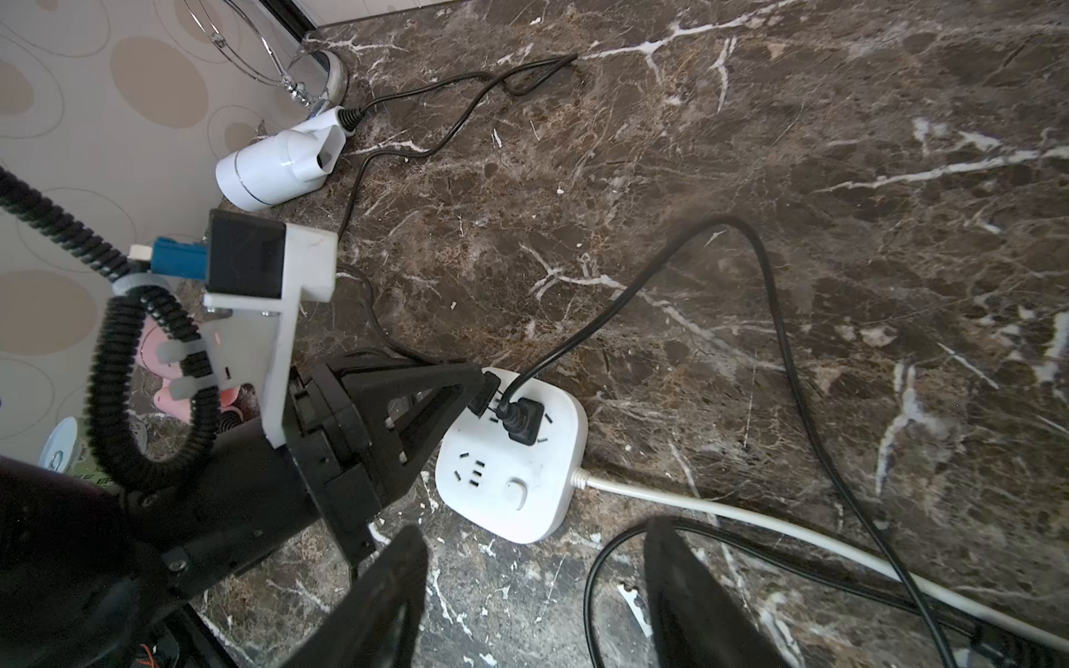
Q1. I want to know how far the small black plug at [521, 416] is from the square white power strip at [503, 481]. Roughly is fine.
A1. 4 cm.

Q2. How wide is the small black plug at [521, 416], for grasping purposes? Roughly is fine.
A2. 3 cm.

Q3. i need the depth for the square white power strip
Roughly is fine.
A3. 25 cm.

